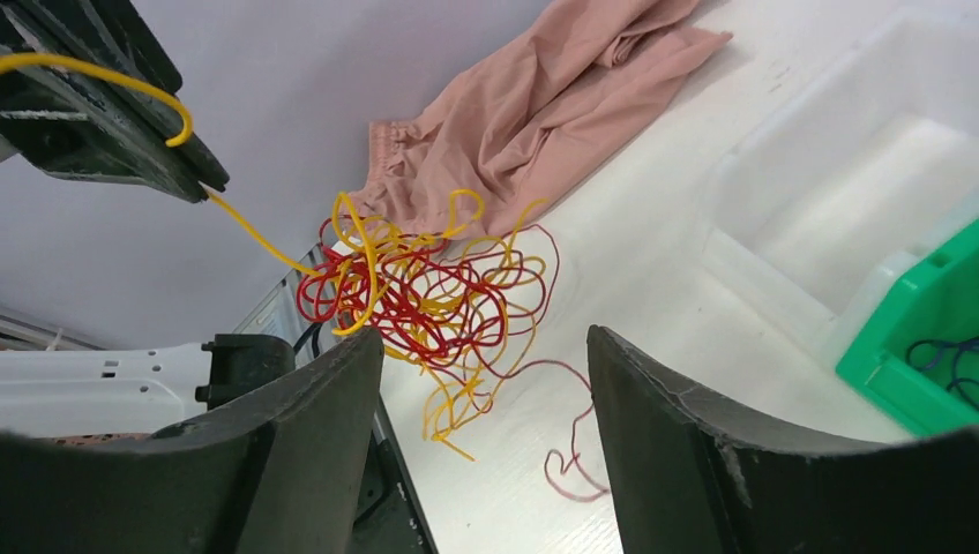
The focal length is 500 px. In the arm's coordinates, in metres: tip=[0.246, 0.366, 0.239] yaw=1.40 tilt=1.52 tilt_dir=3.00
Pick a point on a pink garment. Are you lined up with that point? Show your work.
Pink garment: at (528, 120)
Where the gripper would land if lowered vertically: (689, 488)
Offset right in the image ≈ -0.076 m
Offset up in the image ≈ 0.381 m
Image right, in the arm's axes = (cos(yaw), sin(yaw)) = (cos(1.40), sin(1.40)) = (0.170, 0.985)
Image up, in the arm's axes = (-sin(yaw), cos(yaw)) = (-0.985, 0.170)
Move = offset right * image right + offset up * image up = -0.076 * (0.170, 0.985) + 0.381 * (-0.985, 0.170) = (-0.388, -0.010) m
Target = tip + move = (0.246, 0.366) + (-0.388, -0.010) = (-0.142, 0.356) m
Length of the move = sqrt((-0.388)^2 + (-0.010)^2) = 0.388 m
Lined up (within 0.02 m)? 0.388 >= 0.02, so no
